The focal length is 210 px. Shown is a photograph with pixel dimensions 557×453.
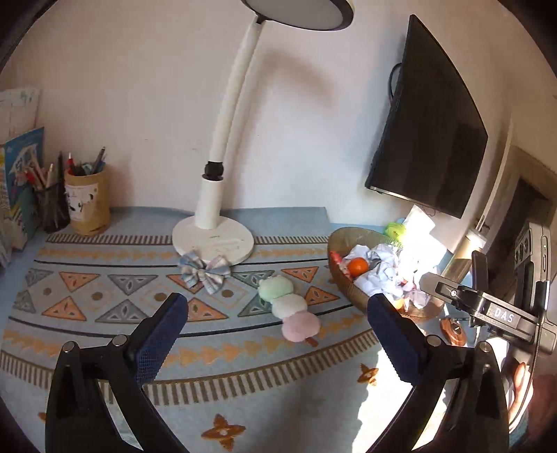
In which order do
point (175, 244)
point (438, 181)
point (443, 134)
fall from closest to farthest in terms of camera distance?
point (175, 244) → point (443, 134) → point (438, 181)

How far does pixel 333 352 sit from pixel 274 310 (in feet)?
0.333

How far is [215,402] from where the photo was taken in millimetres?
159

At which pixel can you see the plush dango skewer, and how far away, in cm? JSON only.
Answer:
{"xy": [288, 307], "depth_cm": 27.6}

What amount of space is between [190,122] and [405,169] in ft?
1.771

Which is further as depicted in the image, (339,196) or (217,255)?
(339,196)

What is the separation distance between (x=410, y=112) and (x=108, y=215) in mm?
725

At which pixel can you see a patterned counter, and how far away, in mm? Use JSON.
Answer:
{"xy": [104, 244], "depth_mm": 292}

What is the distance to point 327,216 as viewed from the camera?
0.614 meters

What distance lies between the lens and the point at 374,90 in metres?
0.434

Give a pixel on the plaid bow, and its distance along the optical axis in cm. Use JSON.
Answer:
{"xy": [205, 274], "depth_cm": 29.9}

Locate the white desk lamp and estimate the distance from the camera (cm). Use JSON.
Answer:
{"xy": [212, 240], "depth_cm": 37.5}

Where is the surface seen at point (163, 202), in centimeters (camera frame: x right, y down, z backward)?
(-24.3, -6.4, -41.3)

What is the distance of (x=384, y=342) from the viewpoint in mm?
80

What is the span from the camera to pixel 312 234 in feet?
1.734

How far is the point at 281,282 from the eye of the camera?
0.996ft

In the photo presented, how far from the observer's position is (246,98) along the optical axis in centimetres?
36.2

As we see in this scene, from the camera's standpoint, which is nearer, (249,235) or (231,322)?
(231,322)

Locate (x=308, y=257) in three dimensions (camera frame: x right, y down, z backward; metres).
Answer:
(0.069, 0.052, -0.440)

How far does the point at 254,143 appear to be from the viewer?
16.66 inches

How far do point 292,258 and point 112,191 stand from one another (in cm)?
41.0
